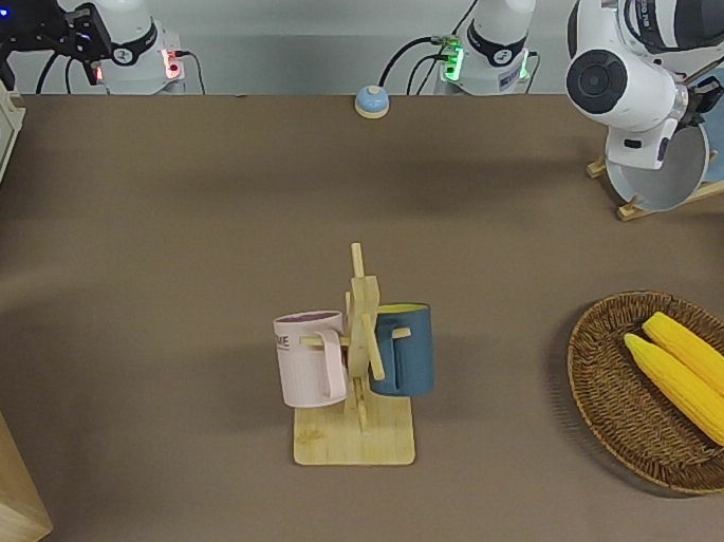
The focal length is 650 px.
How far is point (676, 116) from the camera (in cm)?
82.0
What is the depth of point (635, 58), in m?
0.732
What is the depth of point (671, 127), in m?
0.823
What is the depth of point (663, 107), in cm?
78.6
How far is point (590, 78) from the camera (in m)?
0.737
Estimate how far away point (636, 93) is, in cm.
72.6
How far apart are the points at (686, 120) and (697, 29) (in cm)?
19.9
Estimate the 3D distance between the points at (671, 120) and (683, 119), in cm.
5.9
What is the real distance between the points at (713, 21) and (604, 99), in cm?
13.2
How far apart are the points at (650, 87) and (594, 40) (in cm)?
8.3
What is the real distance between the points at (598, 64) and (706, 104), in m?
0.298
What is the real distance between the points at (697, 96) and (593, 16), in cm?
23.3
